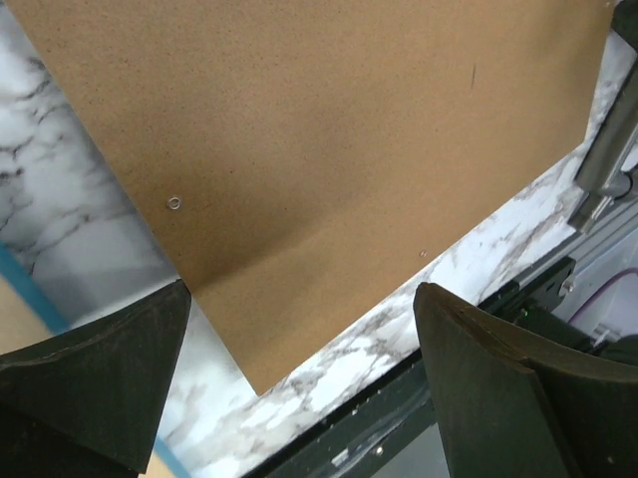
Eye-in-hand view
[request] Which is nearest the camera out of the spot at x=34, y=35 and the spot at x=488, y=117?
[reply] the spot at x=34, y=35
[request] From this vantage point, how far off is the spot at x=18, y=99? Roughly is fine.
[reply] 4 in
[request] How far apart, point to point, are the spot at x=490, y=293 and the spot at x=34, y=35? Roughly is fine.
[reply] 14 in
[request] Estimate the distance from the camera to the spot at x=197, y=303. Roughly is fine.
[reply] 6 in
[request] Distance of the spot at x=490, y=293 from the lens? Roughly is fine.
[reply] 14 in
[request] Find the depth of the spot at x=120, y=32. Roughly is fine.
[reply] 4 in
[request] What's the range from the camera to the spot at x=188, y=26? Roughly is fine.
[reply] 4 in
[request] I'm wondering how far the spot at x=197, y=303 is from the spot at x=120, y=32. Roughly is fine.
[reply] 4 in
